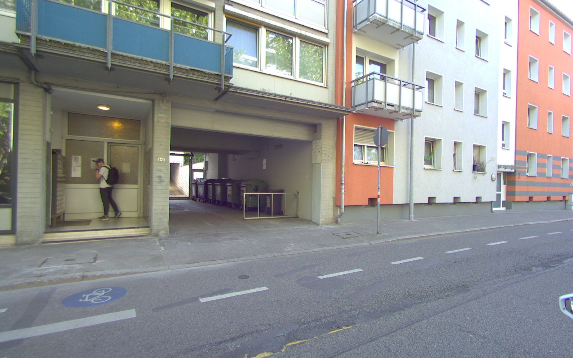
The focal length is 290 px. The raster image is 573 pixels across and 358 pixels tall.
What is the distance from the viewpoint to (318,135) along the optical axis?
397 inches

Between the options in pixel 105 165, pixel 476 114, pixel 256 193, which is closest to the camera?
pixel 105 165

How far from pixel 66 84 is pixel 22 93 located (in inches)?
32.0

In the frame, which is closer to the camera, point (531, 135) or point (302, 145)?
point (302, 145)

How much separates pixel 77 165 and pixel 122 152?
123cm

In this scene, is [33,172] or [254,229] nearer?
[33,172]

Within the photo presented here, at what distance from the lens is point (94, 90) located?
6955 millimetres

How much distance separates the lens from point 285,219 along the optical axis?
34.2 ft

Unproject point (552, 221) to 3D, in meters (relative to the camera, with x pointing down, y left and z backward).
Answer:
(1.69, -11.33, -12.64)

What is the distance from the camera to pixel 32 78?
6.20 m

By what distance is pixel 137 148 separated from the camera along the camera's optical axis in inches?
371

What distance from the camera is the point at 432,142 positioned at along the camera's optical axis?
1346 cm

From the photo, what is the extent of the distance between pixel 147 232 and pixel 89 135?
3.65 meters

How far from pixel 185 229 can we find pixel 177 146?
8095 millimetres

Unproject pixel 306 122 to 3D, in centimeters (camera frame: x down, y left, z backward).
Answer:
(-201, -61, -1046)

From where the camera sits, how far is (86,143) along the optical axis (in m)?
8.78

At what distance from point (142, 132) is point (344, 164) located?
22.4ft

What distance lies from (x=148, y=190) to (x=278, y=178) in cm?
621

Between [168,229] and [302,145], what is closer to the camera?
[168,229]

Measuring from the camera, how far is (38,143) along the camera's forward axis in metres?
6.26

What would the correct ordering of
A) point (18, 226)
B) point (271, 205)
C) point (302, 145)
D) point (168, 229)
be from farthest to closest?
1. point (271, 205)
2. point (302, 145)
3. point (168, 229)
4. point (18, 226)

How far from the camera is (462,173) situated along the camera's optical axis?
46.4 feet

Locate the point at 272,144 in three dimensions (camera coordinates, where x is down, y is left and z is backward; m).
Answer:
(-1.62, 0.73, -13.42)
